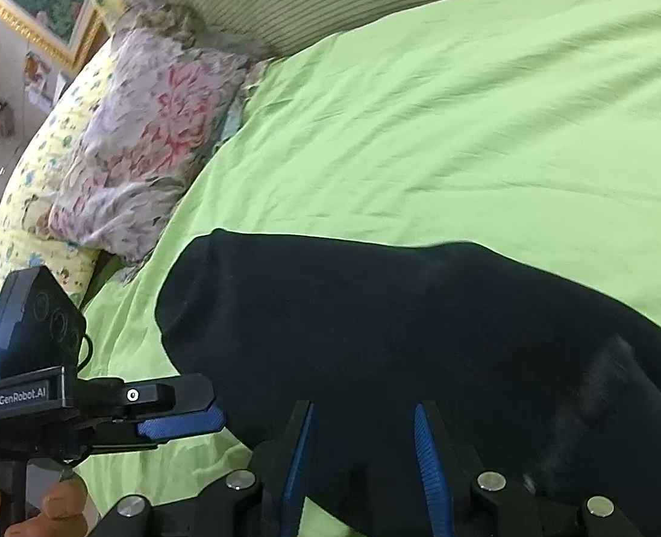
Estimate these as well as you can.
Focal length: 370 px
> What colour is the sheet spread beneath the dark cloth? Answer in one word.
Green
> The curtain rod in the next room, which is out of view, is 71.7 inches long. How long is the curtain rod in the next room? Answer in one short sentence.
The curtain rod is 71.7 inches long.
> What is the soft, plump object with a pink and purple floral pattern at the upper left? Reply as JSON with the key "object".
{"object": "pillow"}
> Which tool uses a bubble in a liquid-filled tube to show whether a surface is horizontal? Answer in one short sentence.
A spirit level uses a bubble to show whether a surface is horizontal.
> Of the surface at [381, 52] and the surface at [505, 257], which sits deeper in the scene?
surface at [381, 52]
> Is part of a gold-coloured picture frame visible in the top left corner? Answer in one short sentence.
Yes, part of a gold-coloured frame is visible there.
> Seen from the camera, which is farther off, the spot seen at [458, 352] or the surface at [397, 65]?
surface at [397, 65]
